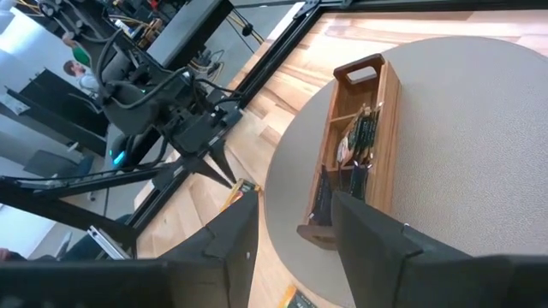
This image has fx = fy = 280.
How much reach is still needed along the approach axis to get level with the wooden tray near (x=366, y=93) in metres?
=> 0.320 m
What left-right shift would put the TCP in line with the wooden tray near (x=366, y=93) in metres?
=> 0.129 m right
